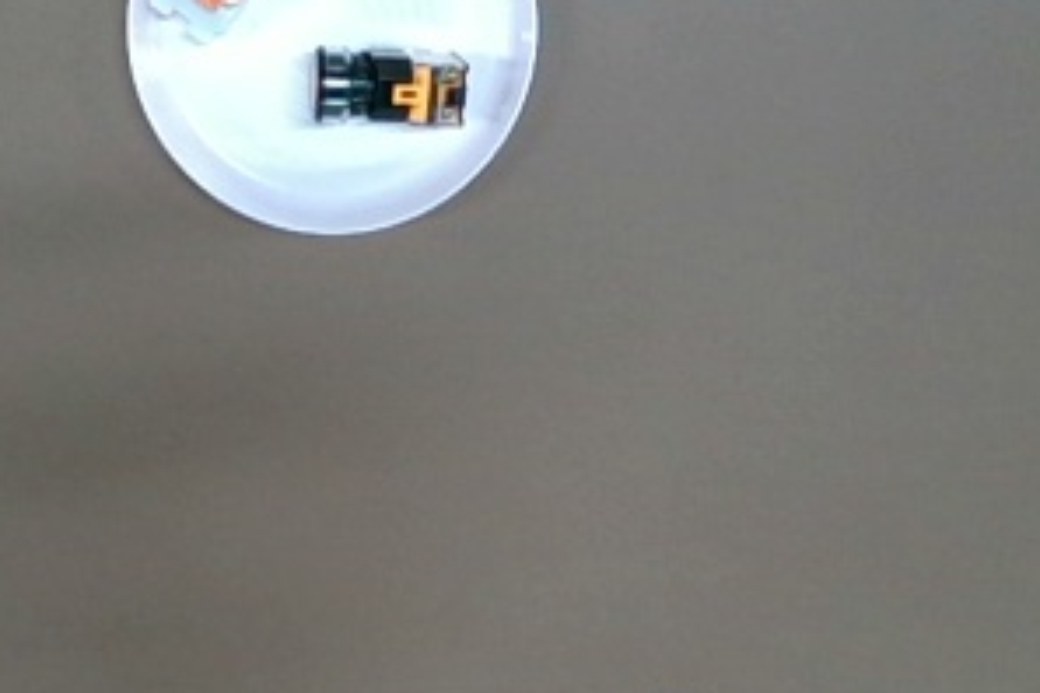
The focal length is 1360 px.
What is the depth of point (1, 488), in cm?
67.0
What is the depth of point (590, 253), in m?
0.641
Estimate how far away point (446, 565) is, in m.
0.670
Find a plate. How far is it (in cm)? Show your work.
Pixel: (344, 183)
Edge pixels: (127, 29), (537, 29)
Size in pixels = 537 - 127 = 410 px
True size ≈ 18.6 cm
Depth = focal length · true size / size in pixels = 1360 · 18.6 / 410 = 61.7 cm
